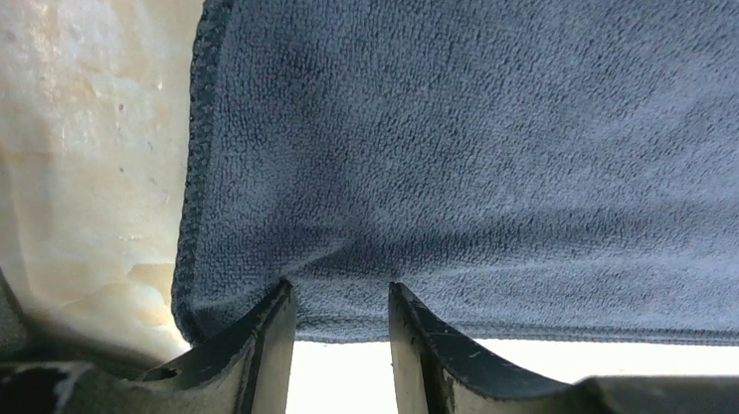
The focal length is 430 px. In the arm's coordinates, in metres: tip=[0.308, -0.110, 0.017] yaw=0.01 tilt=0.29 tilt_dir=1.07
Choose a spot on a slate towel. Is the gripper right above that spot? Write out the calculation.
Slate towel: at (486, 151)
Spot straight below the gripper: (338, 284)
Offset right in the picture: about 0.046 m
Offset up in the picture: about 0.048 m
Picture right, in the arm's axes = (cos(yaw), sin(yaw)) = (cos(0.01), sin(0.01)) = (1.000, 0.010)
Picture up, in the arm's axes = (-sin(yaw), cos(yaw)) = (-0.010, 1.000)
Move = offset right * picture right + offset up * picture up = 0.046 * (1.000, 0.010) + 0.048 * (-0.010, 1.000) = (0.046, 0.048) m
Goal = tip + move = (0.308, -0.110) + (0.046, 0.048) = (0.354, -0.062) m
Distance to move = sqrt(0.046^2 + 0.048^2) = 0.066 m
Lined up (within 0.02 m)? 0.066 >= 0.02, so no
